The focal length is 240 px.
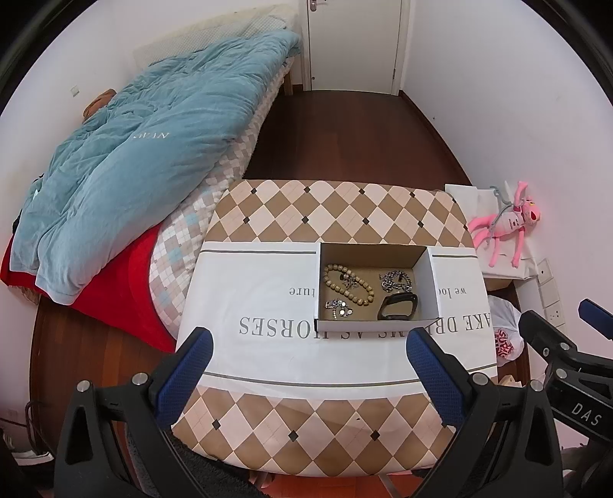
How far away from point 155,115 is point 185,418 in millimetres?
971

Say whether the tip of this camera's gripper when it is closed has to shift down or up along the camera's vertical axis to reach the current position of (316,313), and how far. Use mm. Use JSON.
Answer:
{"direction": "down", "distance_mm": 33}

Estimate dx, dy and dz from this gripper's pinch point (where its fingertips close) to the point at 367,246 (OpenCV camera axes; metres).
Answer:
(0.090, -0.055, 0.222)

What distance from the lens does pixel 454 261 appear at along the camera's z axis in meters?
0.41

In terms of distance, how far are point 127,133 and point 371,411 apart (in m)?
1.07

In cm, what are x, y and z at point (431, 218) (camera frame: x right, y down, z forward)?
(26.9, -9.2, 45.9)

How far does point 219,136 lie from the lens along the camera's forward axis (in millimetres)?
474

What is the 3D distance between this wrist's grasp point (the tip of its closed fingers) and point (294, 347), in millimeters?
235

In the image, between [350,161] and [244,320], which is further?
[350,161]

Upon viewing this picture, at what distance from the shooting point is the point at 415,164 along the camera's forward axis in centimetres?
123.4

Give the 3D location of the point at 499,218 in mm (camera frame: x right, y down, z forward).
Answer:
(747, -165, 682)

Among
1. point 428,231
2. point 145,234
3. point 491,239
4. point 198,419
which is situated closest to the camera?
point 198,419

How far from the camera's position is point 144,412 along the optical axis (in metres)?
0.05

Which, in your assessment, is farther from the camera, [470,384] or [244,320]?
[244,320]

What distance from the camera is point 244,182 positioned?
524mm

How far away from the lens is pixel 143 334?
0.48 m

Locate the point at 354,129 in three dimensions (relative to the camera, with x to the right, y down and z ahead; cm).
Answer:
(31.7, -90.7, 142.7)

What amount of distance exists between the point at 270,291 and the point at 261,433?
23.4cm

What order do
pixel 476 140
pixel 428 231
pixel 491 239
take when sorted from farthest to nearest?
1. pixel 476 140
2. pixel 491 239
3. pixel 428 231

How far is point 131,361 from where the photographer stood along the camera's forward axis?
724 mm

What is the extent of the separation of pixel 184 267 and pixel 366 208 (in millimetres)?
386

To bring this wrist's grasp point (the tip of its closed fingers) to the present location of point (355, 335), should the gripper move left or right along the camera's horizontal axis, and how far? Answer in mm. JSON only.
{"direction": "right", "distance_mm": 73}

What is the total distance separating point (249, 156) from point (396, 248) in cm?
53.2

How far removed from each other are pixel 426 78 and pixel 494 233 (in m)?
1.40

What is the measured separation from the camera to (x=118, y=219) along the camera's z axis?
1.054 feet

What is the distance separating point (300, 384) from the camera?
12.38 inches
